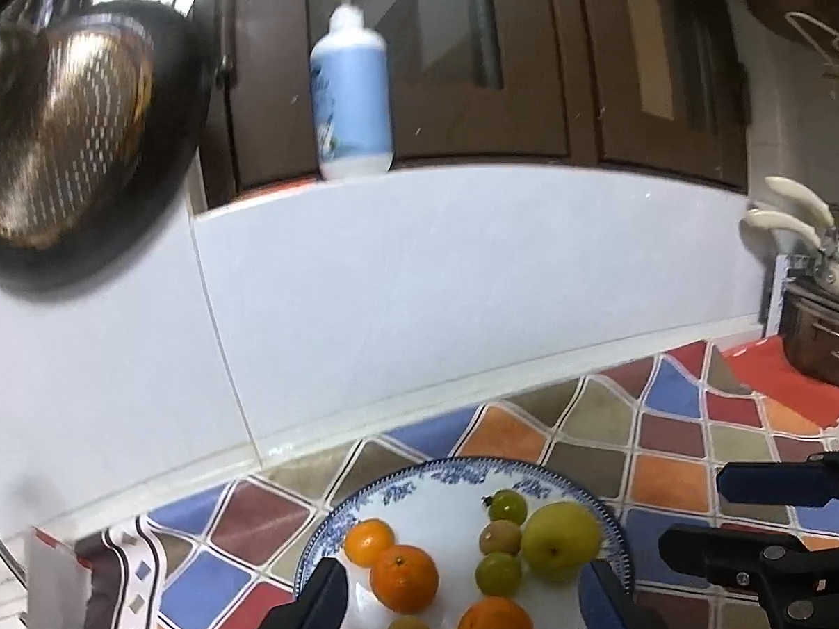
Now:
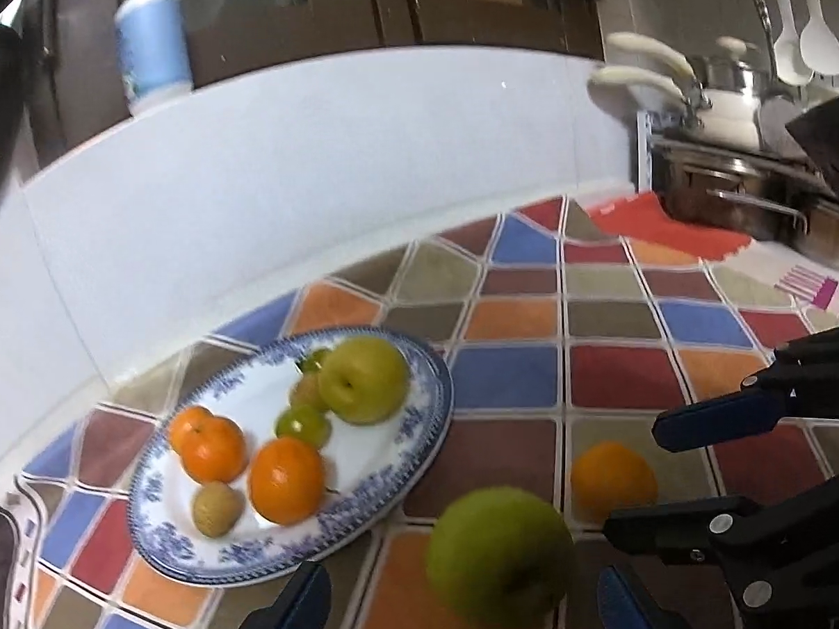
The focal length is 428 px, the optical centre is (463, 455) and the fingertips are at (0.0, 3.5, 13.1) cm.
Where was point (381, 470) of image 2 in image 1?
out of view
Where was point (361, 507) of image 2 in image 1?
out of view
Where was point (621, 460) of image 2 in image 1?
out of view
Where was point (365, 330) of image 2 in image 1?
[538, 469]
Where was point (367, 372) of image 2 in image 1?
[576, 544]
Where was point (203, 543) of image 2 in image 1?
out of view
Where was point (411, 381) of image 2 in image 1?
[599, 549]
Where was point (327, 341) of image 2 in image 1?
[505, 474]
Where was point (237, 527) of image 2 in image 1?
out of view
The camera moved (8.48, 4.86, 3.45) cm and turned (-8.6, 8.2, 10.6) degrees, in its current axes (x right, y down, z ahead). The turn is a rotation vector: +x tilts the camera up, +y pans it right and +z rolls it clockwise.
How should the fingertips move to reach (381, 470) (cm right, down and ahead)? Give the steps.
Match in image 1: out of view, so can't triangulate
Estimated depth ≈ 20.3 cm
Right of the camera = (x − centre x) × depth ÷ focal length = (381 − 463) × 20.3 ÷ 428 = -3.9 cm
Down from the camera = (y − centre y) × depth ÷ focal length = (470 − 455) × 20.3 ÷ 428 = 0.7 cm
Offset = (right, down, depth) − fingertips = (-3.9, 0.7, 20.3) − (0.0, 3.5, 13.1) = (-3.9, -2.8, 7.2) cm
Between the fingers? no
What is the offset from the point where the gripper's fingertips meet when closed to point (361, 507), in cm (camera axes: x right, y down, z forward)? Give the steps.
Match in image 1: out of view, so can't triangulate
Estimated depth ≈ 18.5 cm
Right of the camera = (x − centre x) × depth ÷ focal length = (361 − 463) × 18.5 ÷ 428 = -4.4 cm
Down from the camera = (y − centre y) × depth ÷ focal length = (507 − 455) × 18.5 ÷ 428 = 2.2 cm
Offset = (right, down, depth) − fingertips = (-4.4, 2.2, 18.5) − (0.0, 3.5, 13.1) = (-4.4, -1.3, 5.4) cm
Between the fingers? no
